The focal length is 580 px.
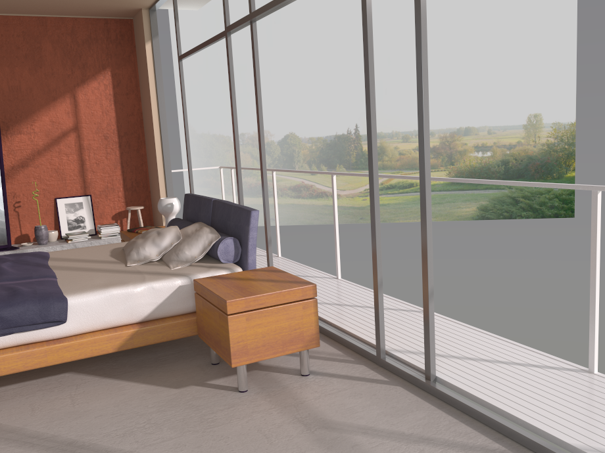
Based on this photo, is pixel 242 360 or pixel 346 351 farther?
pixel 346 351

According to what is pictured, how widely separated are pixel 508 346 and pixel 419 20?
2004 mm

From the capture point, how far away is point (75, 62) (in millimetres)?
7637

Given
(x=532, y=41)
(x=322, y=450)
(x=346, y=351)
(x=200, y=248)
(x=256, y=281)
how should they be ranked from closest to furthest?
1. (x=322, y=450)
2. (x=256, y=281)
3. (x=346, y=351)
4. (x=200, y=248)
5. (x=532, y=41)

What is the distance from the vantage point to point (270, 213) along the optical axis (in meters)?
25.2

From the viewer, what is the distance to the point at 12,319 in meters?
3.31

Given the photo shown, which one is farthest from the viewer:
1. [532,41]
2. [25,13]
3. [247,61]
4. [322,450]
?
[247,61]

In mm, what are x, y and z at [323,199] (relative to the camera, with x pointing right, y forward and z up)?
(898, 24598, 1149)

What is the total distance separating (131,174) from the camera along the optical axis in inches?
319

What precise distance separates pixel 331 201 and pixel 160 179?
56.1 feet

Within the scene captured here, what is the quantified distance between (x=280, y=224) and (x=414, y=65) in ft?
28.0

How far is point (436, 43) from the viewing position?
2263 cm

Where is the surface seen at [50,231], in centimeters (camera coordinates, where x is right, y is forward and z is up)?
(-330, 760, -6)

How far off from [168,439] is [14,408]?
109cm

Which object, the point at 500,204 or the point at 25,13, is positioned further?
the point at 500,204

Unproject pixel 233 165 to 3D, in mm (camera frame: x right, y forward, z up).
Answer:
(-3004, 25202, 2631)

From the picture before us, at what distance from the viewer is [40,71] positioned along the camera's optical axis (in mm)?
7457

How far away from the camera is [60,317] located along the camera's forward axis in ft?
11.2

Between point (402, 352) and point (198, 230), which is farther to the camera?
point (198, 230)

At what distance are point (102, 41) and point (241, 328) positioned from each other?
5.93m

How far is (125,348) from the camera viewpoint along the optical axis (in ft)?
11.8

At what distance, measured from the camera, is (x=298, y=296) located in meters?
3.38

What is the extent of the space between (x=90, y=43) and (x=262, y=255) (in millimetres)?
3731
